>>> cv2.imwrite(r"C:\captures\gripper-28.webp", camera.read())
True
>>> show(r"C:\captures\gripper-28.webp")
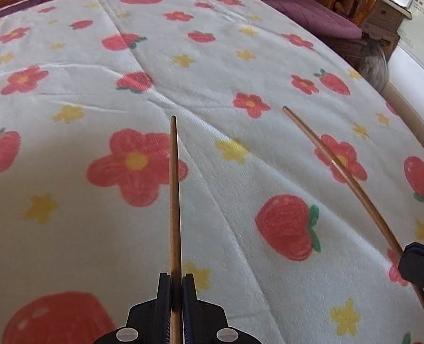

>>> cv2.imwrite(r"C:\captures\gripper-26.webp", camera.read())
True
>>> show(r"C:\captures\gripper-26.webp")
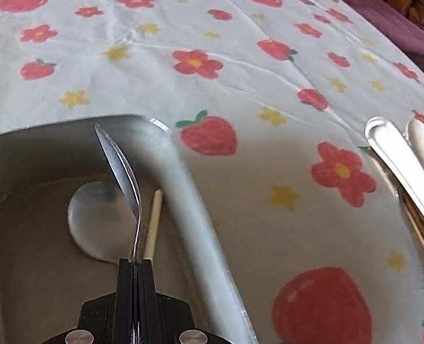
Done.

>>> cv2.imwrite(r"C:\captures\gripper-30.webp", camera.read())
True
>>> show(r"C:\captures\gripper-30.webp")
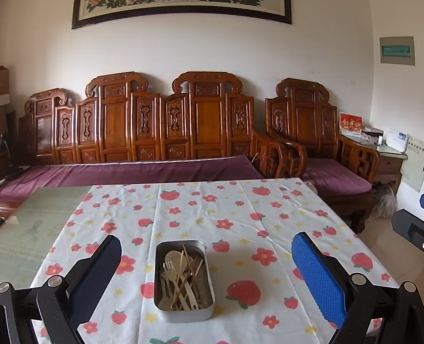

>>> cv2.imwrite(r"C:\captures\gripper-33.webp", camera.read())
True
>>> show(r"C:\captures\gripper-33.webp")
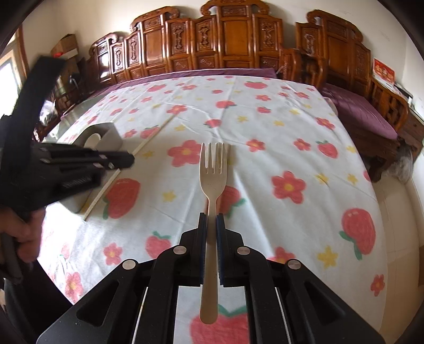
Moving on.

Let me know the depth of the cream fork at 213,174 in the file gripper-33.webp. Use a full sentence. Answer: The cream fork at 213,174 in the file gripper-33.webp sits about 15.9 centimetres away.
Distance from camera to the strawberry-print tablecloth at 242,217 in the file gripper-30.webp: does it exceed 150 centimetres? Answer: No.
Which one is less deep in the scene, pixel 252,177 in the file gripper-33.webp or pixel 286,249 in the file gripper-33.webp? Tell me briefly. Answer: Pixel 286,249 in the file gripper-33.webp is in front.
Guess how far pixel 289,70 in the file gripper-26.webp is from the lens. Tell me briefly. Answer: Estimated at 38.9 centimetres.
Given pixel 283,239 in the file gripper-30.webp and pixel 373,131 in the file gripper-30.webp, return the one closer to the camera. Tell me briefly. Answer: Pixel 283,239 in the file gripper-30.webp, it seems.
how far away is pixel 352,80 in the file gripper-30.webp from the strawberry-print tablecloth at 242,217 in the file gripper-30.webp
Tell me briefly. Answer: 184.5 centimetres
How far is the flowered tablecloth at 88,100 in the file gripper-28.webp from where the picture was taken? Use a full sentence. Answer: The camera is 22.2 centimetres from the flowered tablecloth at 88,100 in the file gripper-28.webp.
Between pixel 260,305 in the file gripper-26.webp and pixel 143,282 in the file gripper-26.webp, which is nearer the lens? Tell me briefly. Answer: The closer one is pixel 143,282 in the file gripper-26.webp.
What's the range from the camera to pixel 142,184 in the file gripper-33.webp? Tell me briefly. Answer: Looks like 24.8 centimetres.
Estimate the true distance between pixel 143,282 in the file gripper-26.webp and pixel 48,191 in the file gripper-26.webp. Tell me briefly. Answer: approx 14.3 centimetres
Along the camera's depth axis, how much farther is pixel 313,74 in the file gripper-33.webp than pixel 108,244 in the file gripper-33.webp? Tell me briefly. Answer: 39.6 centimetres behind.
